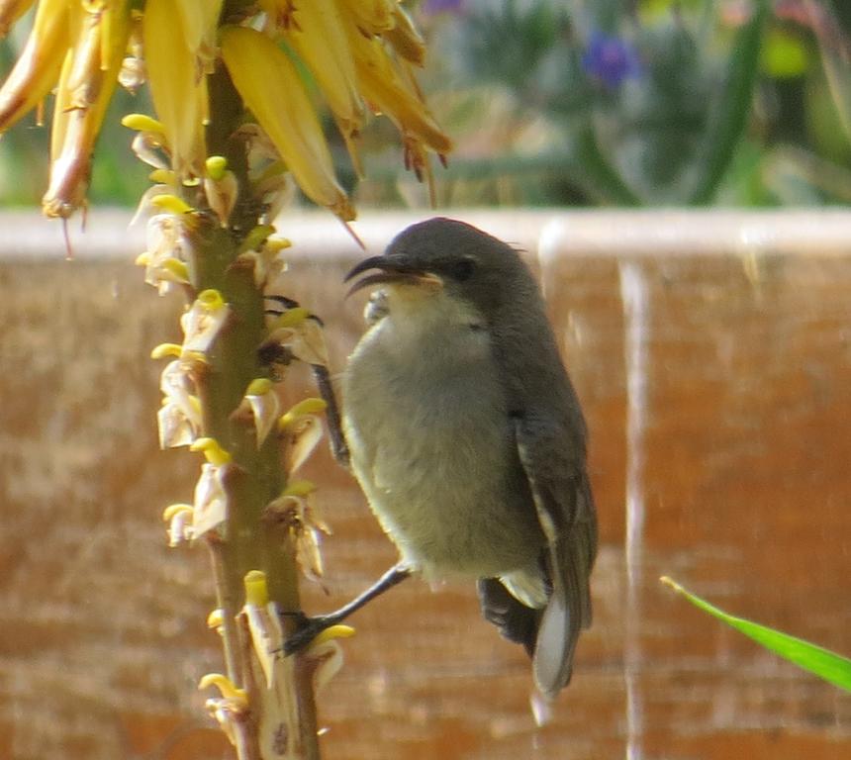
Query: Estimate depth: the yellow aloe flower at (284, 113). (Unit: inches) Roughly is fine.
Result: Approximately 14 inches
Query: Is the bird at (474, 435) more remote from the camera than the surface at (115, 607)? Return a boolean.
Result: False
Query: How far do you reckon the yellow aloe flower at (284, 113) is from the bird at (474, 435)? (Unit: inches) Roughly is fine.
Result: Approximately 6 inches
Query: What's the depth to the surface at (58, 315)? (Unit: inches) Roughly is fine.
Result: Approximately 22 inches
Query: The surface at (112, 586) from the surface at (58, 315), distance? (Unit: inches) Roughly is fine.
Result: Approximately 3 inches
